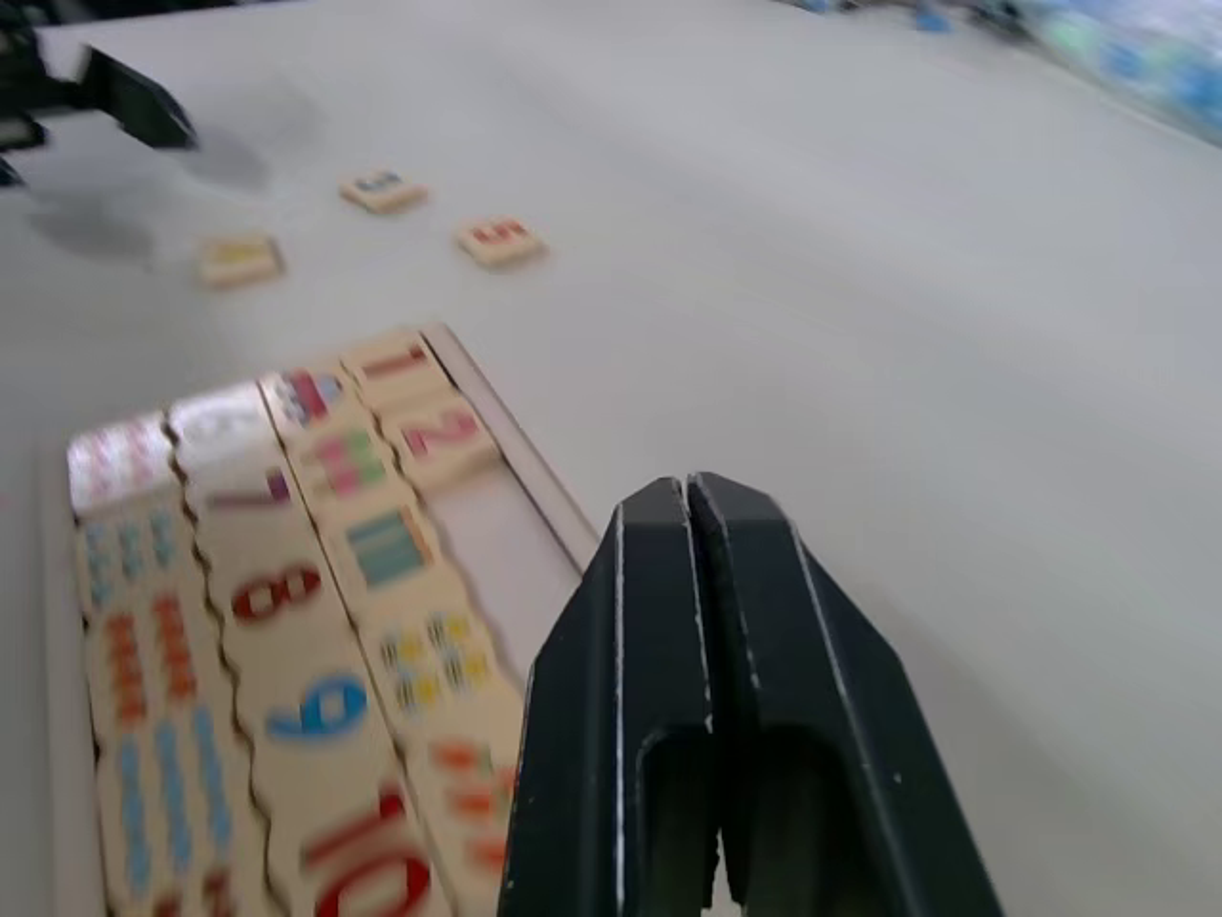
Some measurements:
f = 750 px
### If the camera pans right, does the puzzle board at column 312, row 564 leave the frame earlier or later than whatever is at the centre right now?
(A) earlier
(B) later
(A)

### If the arm reached for the image centre instead of the puzzle board at column 312, row 564, which way would it be off from the puzzle board at column 312, row 564, left or right?
(A) left
(B) right
(B)

